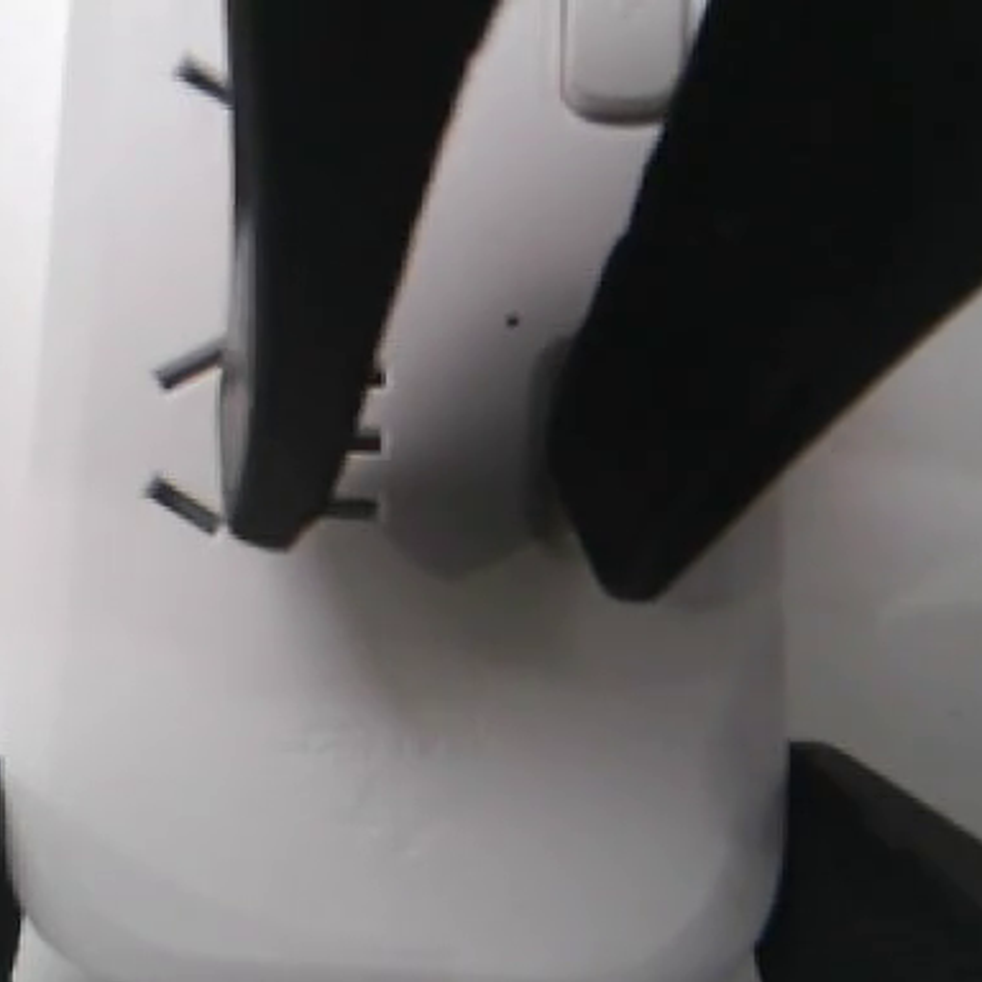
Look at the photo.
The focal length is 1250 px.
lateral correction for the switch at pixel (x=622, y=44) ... Right.
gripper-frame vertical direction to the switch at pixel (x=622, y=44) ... Up.
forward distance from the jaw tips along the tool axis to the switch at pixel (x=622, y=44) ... 2.7 cm.
